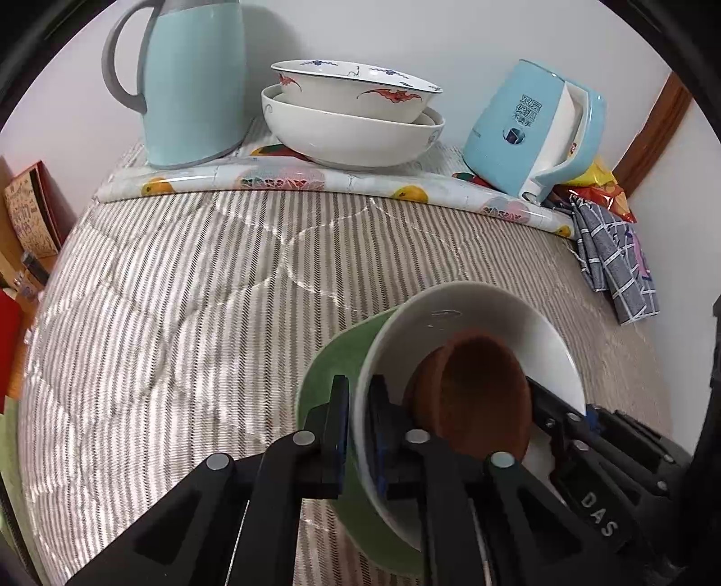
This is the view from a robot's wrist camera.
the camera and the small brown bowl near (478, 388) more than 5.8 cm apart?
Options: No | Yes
Yes
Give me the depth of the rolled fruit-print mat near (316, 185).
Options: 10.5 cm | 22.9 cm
22.9 cm
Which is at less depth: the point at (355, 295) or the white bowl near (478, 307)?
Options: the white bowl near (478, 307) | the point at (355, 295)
the white bowl near (478, 307)
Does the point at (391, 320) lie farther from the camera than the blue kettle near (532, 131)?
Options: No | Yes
No
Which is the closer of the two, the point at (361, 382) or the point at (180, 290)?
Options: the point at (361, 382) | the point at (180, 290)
the point at (361, 382)
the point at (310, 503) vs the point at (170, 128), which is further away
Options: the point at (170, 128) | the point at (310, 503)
the point at (170, 128)
